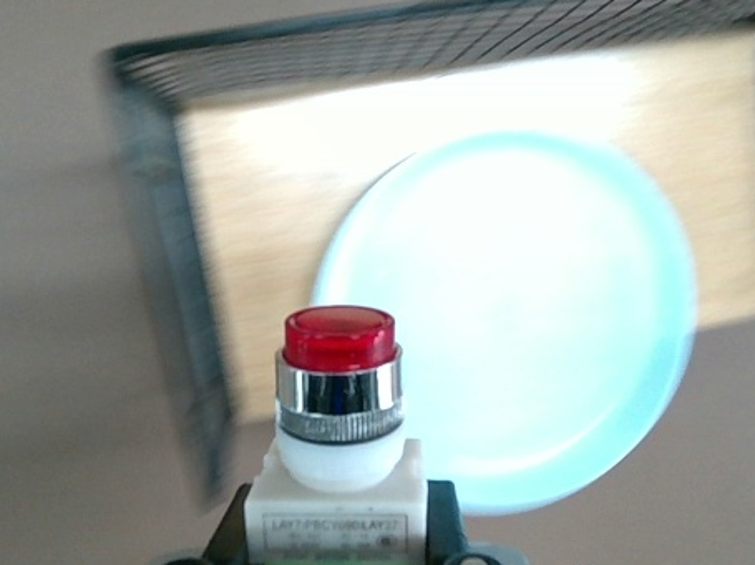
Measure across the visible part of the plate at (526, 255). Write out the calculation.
Physical size ≈ 18.8 cm
Edges: (426, 152), (624, 454)
Size in the image = √((624 - 426)² + (454 - 152)²) = 361 px
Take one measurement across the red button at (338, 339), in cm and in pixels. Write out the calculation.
Physical size ≈ 2.3 cm
Edges: (286, 339), (394, 339)
Size in the image = 394 - 286 = 108 px
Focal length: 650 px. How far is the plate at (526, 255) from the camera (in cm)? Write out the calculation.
Depth = focal length · physical size / size in the image = 650 · 18.8 / 361 = 33.9 cm
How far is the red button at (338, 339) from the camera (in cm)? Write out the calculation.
Depth = focal length · physical size / size in the image = 650 · 2.3 / 108 = 13.8 cm
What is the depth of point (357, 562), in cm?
13.5
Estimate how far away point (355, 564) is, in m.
0.136
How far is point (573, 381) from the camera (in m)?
0.336
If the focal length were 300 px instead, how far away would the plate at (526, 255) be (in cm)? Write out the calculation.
Depth = focal length · physical size / size in the image = 300 · 18.8 / 361 = 15.6 cm
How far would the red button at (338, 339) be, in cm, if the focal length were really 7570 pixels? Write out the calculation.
Depth = focal length · physical size / size in the image = 7570 · 2.3 / 108 = 161.2 cm
